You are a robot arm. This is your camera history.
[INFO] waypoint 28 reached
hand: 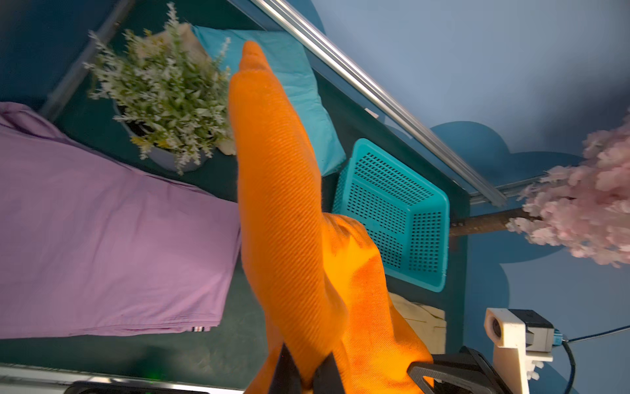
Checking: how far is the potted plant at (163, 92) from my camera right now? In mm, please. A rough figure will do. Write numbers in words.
two hundred forty-three millimetres
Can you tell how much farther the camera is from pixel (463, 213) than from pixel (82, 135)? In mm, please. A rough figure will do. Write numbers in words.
four hundred fifty-seven millimetres
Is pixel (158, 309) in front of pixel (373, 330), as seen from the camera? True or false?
false
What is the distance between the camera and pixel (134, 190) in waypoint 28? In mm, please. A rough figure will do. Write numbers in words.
three hundred forty-eight millimetres
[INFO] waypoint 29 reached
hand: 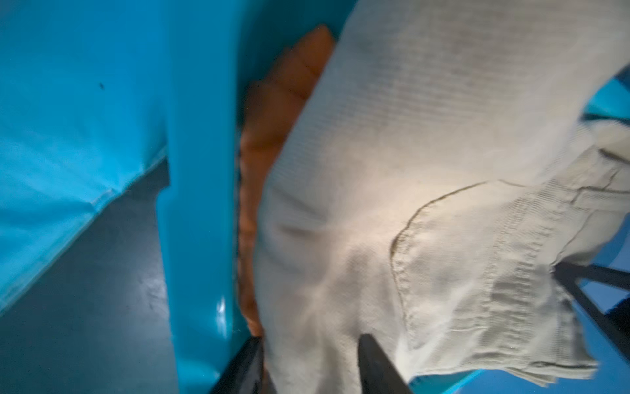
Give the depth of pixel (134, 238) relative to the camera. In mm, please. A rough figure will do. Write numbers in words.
one hundred thirty-nine millimetres
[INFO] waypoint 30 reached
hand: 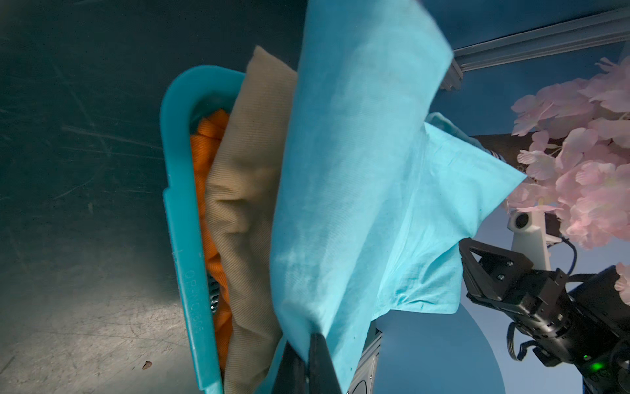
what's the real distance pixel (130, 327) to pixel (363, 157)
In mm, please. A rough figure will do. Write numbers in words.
two hundred seventy-one millimetres
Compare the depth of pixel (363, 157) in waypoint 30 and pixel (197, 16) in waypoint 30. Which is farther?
pixel (197, 16) in waypoint 30
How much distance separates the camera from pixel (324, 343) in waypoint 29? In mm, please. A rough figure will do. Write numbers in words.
ninety-three millimetres
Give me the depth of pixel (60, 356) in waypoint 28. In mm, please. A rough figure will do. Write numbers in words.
three hundred one millimetres
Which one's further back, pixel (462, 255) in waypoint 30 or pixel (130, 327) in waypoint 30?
pixel (462, 255) in waypoint 30
